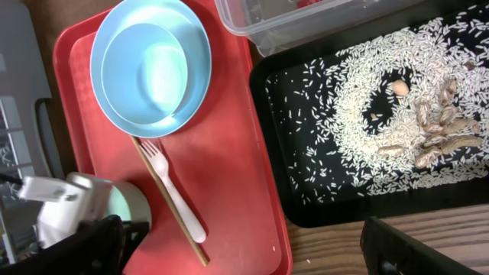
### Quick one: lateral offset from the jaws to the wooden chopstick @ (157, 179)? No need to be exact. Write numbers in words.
left: twelve centimetres

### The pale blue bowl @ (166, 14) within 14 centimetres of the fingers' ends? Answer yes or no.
no

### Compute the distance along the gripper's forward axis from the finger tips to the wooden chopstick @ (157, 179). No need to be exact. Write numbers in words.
twenty-two centimetres

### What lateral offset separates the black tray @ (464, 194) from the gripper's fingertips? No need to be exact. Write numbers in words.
right: twenty-two centimetres

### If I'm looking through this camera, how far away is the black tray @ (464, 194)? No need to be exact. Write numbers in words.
twenty-four centimetres

